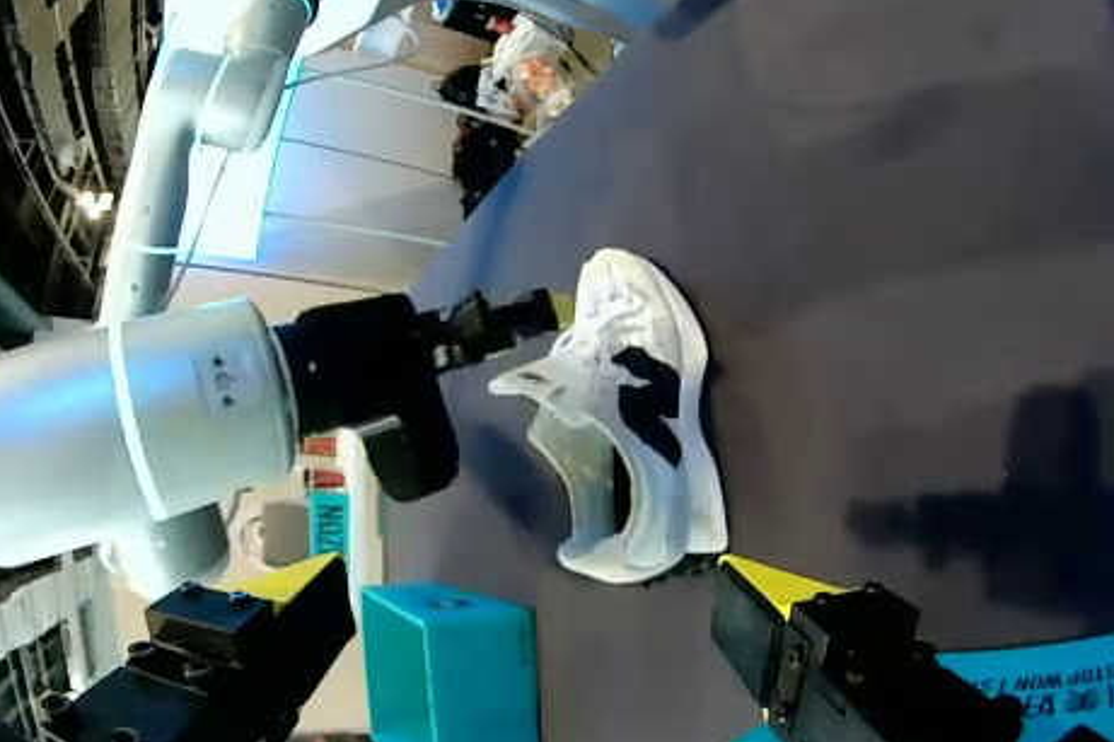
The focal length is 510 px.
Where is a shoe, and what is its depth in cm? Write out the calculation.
Pixel: (614, 390)
Opposite edges: (575, 307), (677, 561)
Span in pixels = sqrt((677 - 575)^2 + (561 - 307)^2) = 274 px
True span: about 21.2 cm
Depth = focal length * true span / span in pixels = 510 * 21.2 / 274 = 39.5 cm
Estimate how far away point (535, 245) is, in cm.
67.0
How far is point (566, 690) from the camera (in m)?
0.502
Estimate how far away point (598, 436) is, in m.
0.414
